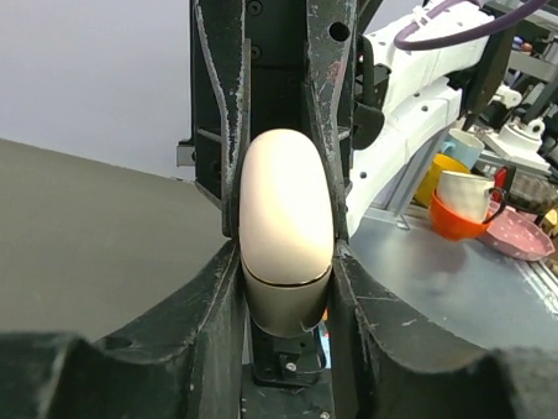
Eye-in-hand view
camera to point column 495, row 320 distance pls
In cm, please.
68.1cm.
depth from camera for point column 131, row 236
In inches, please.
22.5in.
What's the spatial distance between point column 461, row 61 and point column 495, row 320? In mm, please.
401mm.
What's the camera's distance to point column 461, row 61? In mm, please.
448mm.
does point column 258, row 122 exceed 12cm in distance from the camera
Yes.
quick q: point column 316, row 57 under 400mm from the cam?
Yes.
